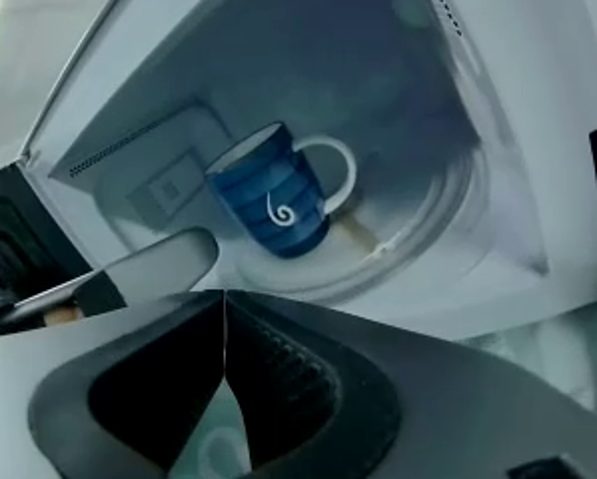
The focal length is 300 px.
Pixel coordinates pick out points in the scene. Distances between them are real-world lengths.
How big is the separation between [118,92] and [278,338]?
0.437 feet

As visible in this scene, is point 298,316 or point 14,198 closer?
point 298,316

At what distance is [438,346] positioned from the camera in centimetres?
8.5

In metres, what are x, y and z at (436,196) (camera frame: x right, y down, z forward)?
(0.097, -0.026, 0.211)

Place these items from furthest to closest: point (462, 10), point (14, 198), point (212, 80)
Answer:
1. point (212, 80)
2. point (14, 198)
3. point (462, 10)

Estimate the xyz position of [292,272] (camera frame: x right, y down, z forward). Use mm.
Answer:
(-4, 25, 241)

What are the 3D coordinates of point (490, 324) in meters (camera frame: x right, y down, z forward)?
(0.097, 0.047, 0.155)

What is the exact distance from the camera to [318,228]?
235 mm

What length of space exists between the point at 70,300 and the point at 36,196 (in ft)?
0.511

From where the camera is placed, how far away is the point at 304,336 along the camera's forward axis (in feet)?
0.289

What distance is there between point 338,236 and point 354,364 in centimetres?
17.0

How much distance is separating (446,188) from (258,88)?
0.261 meters

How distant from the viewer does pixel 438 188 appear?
21.5 cm

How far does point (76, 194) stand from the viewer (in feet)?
0.705

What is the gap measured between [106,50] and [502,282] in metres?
0.220

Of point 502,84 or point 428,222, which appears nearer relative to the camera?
point 502,84

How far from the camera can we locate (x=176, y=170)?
34.6 centimetres

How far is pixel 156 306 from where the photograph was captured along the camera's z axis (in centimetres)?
9.3

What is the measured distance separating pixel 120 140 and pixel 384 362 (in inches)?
11.50

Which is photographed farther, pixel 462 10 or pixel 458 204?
pixel 458 204

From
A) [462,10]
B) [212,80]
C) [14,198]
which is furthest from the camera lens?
[212,80]

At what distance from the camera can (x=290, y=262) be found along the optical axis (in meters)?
0.250

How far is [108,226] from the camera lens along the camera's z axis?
23.9cm
